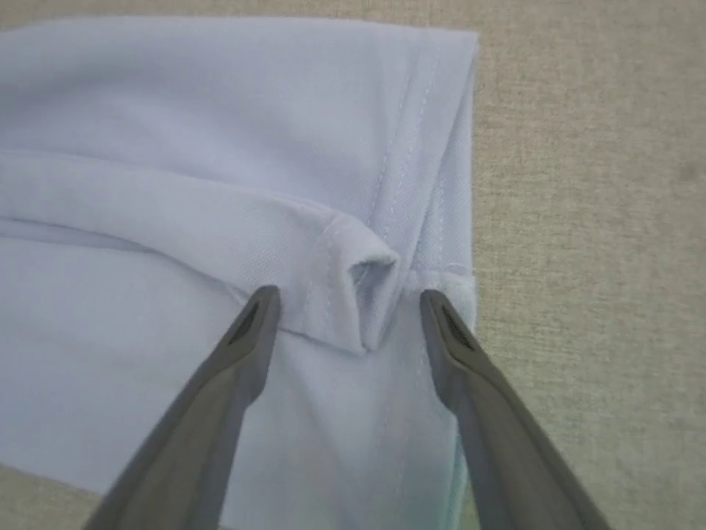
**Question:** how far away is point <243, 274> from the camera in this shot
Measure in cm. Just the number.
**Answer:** 11.8

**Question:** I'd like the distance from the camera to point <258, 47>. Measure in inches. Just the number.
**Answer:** 5.1

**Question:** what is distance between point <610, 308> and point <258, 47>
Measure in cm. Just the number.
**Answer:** 14.7

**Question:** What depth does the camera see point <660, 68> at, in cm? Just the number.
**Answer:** 13.1

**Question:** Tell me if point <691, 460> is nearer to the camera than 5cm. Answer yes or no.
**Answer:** No

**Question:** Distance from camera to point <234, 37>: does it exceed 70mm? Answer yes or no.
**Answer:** Yes

